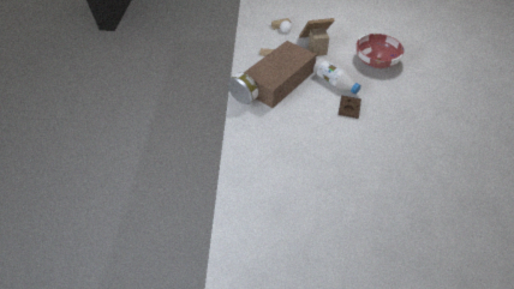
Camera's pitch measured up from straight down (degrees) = 39
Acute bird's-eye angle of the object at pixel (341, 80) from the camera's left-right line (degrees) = 48
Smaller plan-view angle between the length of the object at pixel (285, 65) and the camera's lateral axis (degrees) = 50
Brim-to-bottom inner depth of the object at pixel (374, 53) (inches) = 2.2
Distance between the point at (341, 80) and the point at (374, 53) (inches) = 8.8
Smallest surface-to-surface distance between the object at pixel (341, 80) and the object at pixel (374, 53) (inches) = 3.1
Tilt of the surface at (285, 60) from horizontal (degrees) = 0
